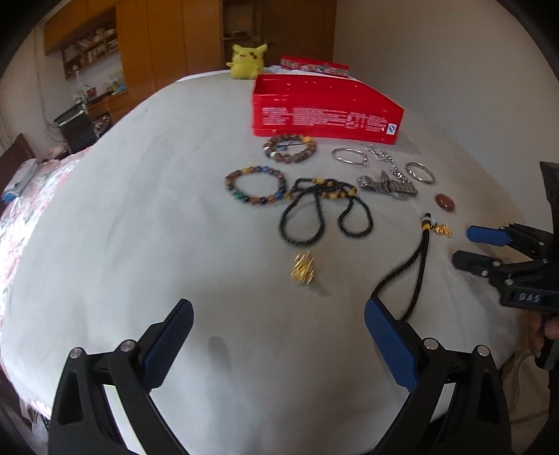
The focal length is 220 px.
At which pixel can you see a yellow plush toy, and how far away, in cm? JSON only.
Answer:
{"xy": [247, 61], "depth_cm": 58.2}

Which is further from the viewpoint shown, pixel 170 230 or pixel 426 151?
pixel 426 151

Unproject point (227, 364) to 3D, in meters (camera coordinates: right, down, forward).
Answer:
(-0.032, 0.078, 0.113)

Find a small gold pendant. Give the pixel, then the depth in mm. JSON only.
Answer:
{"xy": [303, 270], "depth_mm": 148}

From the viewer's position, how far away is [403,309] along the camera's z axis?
0.440 ft

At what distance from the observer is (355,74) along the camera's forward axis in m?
1.635

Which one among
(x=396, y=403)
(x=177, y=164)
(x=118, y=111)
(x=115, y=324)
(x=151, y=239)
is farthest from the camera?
(x=118, y=111)

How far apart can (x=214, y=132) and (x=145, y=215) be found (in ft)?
0.641

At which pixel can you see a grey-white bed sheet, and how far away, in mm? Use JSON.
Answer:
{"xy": [157, 210], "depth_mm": 193}

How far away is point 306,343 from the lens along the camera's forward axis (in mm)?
123

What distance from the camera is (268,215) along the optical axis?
7.49 inches

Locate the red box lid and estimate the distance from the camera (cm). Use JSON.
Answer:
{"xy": [314, 65], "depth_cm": 65.1}

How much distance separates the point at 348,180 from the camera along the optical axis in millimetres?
230

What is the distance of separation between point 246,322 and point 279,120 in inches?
10.76

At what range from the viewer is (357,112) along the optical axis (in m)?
0.270

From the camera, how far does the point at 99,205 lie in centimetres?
20.1

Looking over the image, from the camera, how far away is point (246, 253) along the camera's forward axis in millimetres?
164

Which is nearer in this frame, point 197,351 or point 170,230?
point 197,351

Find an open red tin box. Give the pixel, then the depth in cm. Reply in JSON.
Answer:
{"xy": [325, 109], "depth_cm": 26.7}

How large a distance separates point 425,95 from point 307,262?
1502 mm

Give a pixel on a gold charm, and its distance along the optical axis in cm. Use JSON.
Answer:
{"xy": [443, 230], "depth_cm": 18.4}

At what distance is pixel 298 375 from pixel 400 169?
0.934 feet

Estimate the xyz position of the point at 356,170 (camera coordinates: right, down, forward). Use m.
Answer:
(0.097, -0.084, 0.246)
